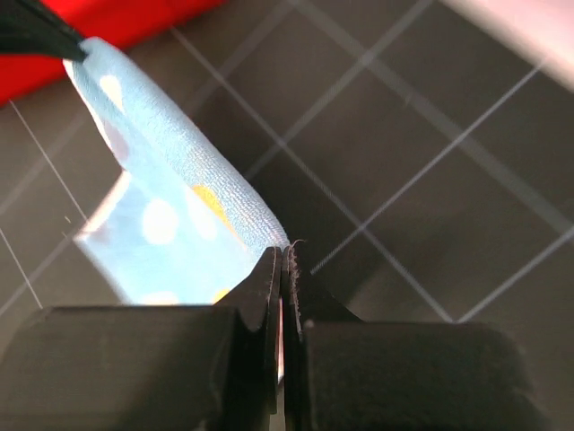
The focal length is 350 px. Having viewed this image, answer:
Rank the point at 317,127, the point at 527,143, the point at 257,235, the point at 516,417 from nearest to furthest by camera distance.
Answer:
the point at 516,417 < the point at 257,235 < the point at 527,143 < the point at 317,127

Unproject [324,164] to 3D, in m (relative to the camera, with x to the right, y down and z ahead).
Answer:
(0.032, -0.045, 0.312)

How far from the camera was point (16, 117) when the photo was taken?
1.458ft

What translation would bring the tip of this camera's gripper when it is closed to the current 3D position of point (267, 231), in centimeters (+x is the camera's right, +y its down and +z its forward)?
(-0.6, -1.1, 0.7)

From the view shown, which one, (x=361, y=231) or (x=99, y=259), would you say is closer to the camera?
(x=361, y=231)

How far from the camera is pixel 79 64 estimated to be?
254mm

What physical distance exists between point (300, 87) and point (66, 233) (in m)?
0.306

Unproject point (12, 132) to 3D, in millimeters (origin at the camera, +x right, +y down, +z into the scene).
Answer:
(-353, -106, 444)

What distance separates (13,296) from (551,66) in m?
0.582

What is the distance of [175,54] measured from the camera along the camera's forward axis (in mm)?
378

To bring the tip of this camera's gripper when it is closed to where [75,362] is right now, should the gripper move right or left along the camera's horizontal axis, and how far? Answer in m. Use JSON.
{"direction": "left", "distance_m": 0.016}

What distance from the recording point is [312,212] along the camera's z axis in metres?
0.310

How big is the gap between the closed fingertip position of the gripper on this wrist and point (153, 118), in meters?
0.130

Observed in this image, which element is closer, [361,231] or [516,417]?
[516,417]

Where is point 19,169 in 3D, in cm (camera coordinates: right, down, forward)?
(-33.5, -5.7, 43.2)

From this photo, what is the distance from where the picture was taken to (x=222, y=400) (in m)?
0.036

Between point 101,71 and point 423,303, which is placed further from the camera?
point 423,303

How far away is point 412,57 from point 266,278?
0.272m

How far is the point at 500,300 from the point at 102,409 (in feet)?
0.953

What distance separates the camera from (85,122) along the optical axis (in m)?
0.406

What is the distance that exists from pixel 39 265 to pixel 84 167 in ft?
0.414

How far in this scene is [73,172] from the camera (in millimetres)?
403

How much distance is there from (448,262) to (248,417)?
248 millimetres

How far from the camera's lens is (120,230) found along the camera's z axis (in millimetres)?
368

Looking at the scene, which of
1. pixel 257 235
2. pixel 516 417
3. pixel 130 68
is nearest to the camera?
pixel 516 417

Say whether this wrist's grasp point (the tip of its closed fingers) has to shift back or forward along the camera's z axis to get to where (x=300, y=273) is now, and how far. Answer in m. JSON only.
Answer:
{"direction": "back", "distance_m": 0.037}

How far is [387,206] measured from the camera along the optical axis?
29.0 cm
